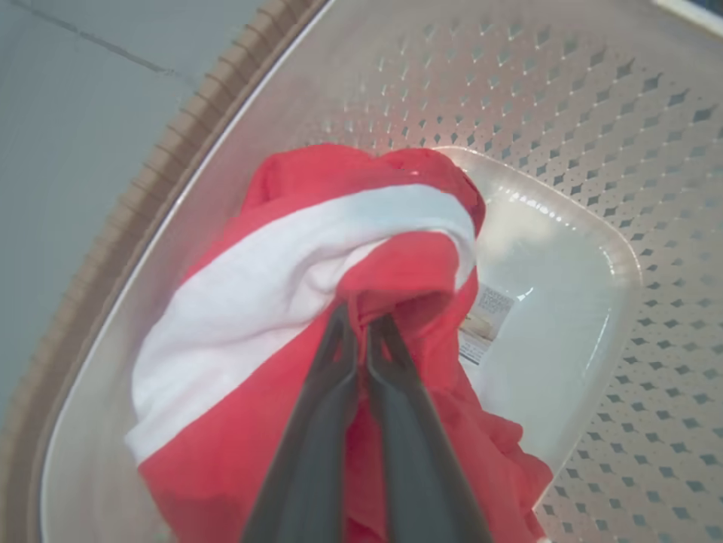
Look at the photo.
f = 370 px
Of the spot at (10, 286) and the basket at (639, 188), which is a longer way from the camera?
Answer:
The spot at (10, 286)
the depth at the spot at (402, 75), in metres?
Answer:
Approximately 0.173 metres
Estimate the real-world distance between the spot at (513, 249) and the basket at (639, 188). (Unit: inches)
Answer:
Approximately 3.2 inches
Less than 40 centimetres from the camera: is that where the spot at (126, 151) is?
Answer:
Yes
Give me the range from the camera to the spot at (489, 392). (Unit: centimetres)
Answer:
Approximately 23.6 centimetres
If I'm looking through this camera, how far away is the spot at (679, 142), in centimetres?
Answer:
Approximately 15.3 centimetres
